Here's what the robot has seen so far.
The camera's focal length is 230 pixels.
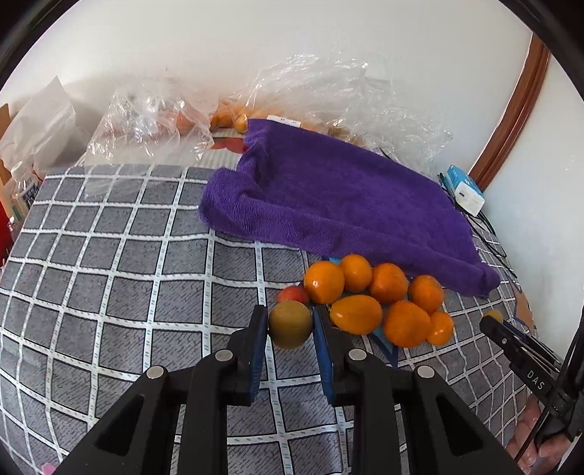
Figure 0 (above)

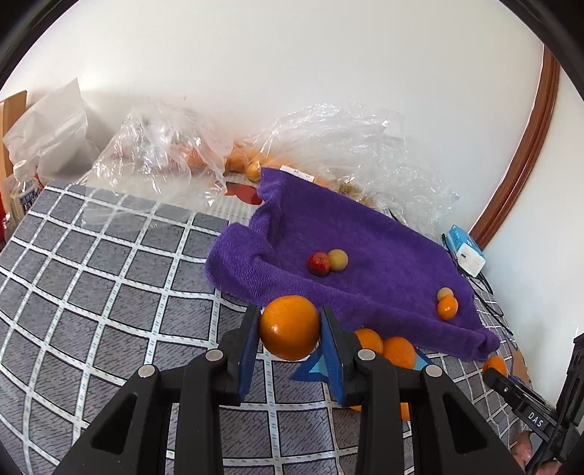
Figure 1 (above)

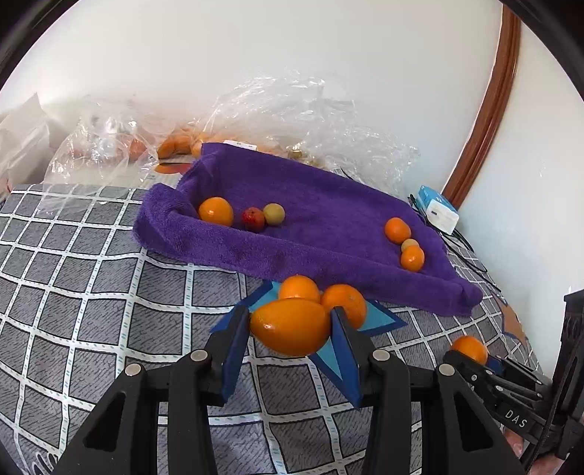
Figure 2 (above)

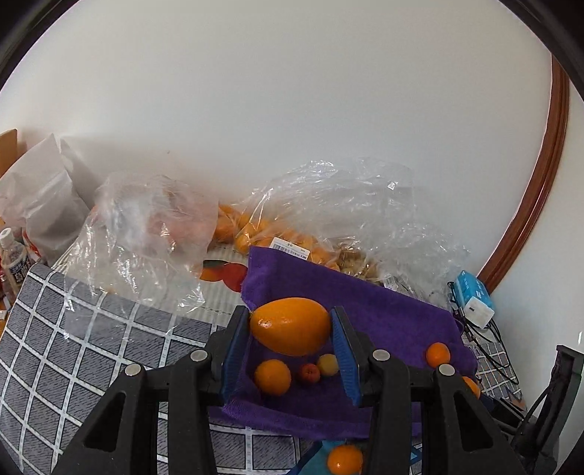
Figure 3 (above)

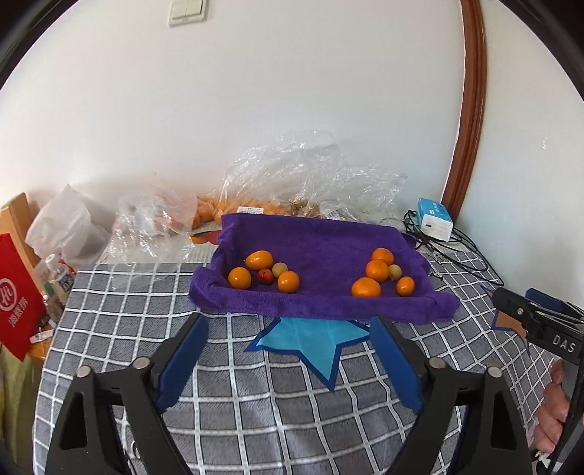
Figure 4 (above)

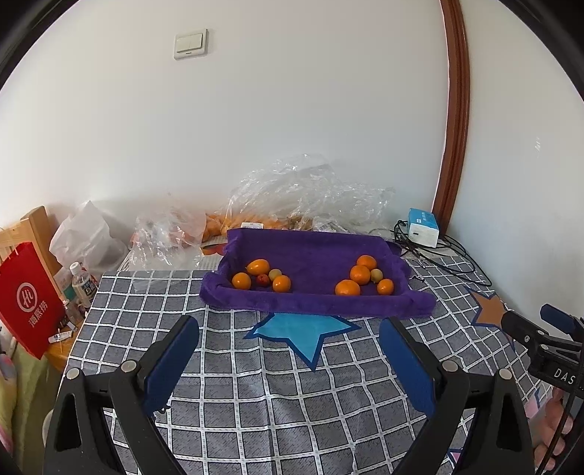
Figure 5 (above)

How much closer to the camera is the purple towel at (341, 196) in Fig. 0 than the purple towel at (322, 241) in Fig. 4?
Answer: 16 cm
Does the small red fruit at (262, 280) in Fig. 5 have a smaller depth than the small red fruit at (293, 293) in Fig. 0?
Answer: no
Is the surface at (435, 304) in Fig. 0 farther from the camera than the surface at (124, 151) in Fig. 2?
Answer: no
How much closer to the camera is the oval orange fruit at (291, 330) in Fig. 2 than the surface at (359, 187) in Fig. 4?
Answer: 41 cm
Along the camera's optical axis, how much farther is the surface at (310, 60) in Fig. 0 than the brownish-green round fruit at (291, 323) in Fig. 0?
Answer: about 19 cm
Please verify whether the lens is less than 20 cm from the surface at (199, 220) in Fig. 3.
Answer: no
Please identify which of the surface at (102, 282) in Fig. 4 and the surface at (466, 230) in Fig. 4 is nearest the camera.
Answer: the surface at (102, 282) in Fig. 4
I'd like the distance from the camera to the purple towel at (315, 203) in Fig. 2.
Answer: about 31 cm
